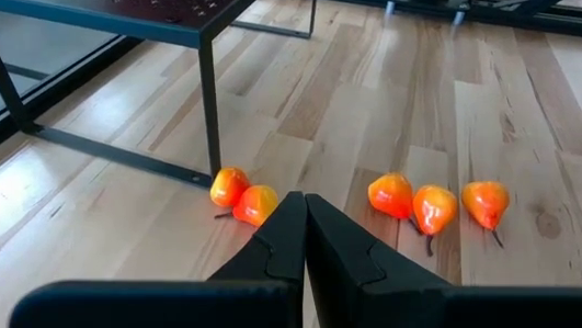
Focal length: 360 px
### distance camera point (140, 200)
Depth: 28.0 centimetres.

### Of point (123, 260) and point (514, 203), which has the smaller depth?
Point (123, 260), I think.

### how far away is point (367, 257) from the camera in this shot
Its depth is about 6.9 centimetres.

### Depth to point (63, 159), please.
Close to 30.5 centimetres.

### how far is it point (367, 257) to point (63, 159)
Somewhere around 32.3 centimetres.

